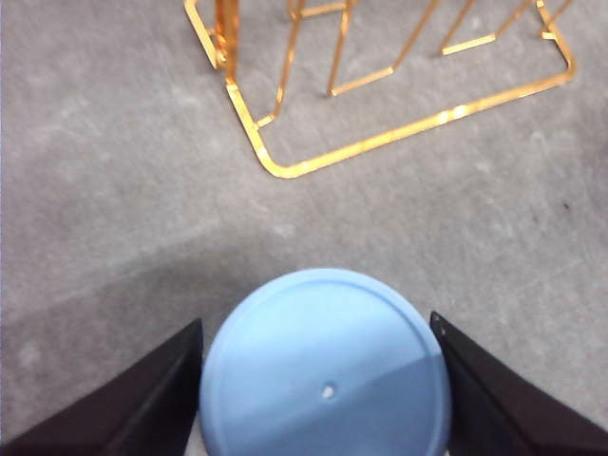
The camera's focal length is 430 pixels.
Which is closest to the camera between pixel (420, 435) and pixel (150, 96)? Pixel (420, 435)
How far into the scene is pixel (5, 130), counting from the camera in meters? Approximately 0.215 meters
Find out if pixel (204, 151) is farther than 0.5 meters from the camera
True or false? False
